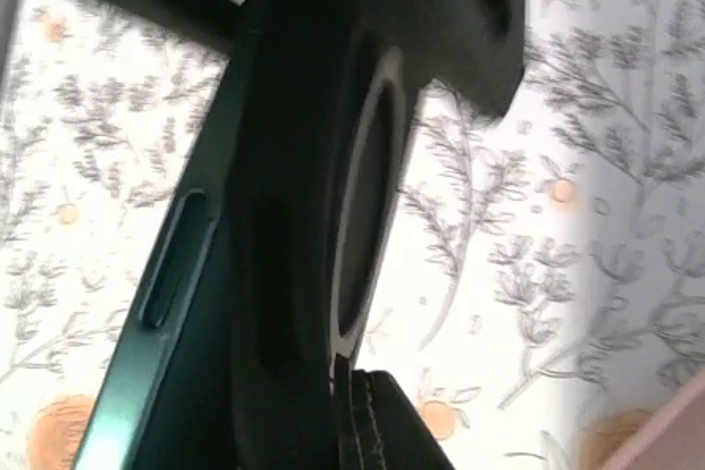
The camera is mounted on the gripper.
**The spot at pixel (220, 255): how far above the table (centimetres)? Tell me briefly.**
It's 18.0 centimeters up.

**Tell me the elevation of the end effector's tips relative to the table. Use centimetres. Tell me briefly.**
The tips are 15.3 centimeters up.

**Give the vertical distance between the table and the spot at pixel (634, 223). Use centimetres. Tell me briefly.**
It's 0.0 centimeters up.

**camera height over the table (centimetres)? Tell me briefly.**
It's 25.2 centimeters up.

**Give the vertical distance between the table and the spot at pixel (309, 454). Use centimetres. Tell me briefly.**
It's 17.4 centimeters up.

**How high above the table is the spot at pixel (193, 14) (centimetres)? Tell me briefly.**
Its height is 16.4 centimeters.

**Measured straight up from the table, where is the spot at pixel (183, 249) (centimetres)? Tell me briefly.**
Its height is 18.0 centimeters.

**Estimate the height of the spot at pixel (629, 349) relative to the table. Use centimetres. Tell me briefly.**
It's 0.0 centimeters up.

